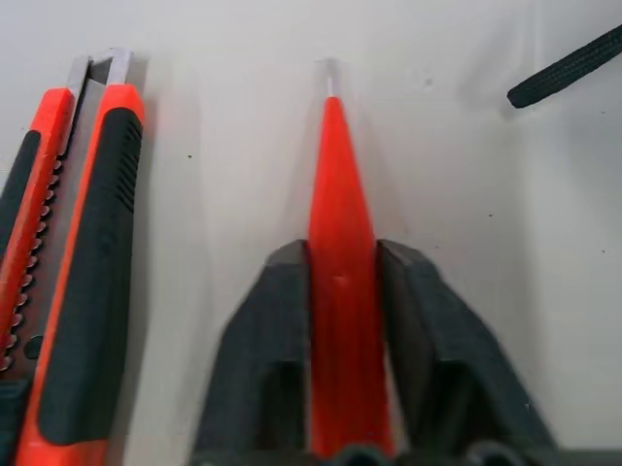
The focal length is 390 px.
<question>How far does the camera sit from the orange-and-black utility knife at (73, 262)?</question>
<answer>About 8.3 cm.</answer>
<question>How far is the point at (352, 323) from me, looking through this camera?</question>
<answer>About 8.6 cm.</answer>
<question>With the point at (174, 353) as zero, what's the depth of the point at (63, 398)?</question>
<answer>About -2.1 cm.</answer>
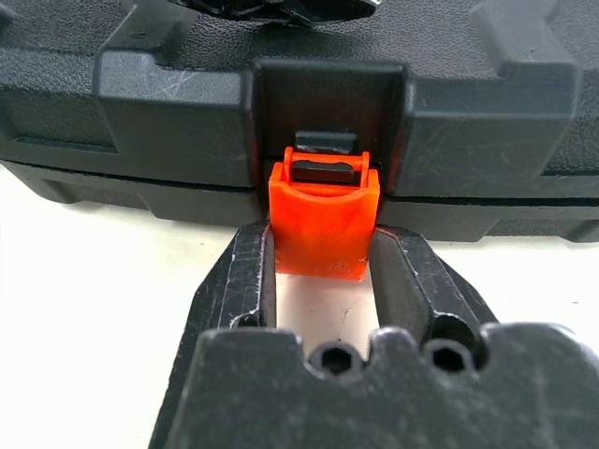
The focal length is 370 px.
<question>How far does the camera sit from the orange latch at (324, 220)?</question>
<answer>About 9.1 cm.</answer>
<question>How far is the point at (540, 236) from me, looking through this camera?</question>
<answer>About 12.7 cm.</answer>
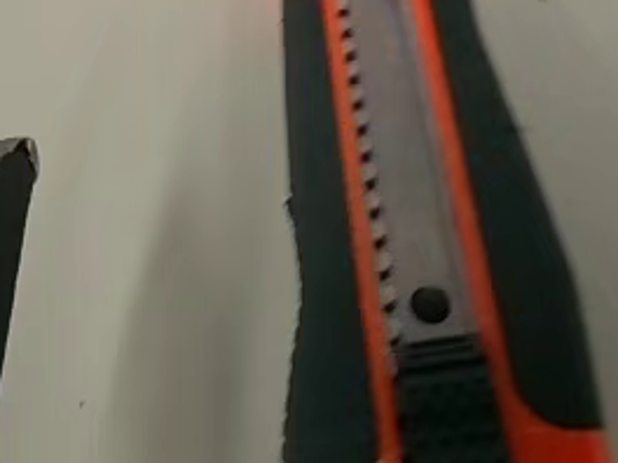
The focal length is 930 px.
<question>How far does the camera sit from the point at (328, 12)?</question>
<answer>About 12.9 cm.</answer>
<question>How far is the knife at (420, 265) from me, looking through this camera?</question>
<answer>About 10.5 cm.</answer>
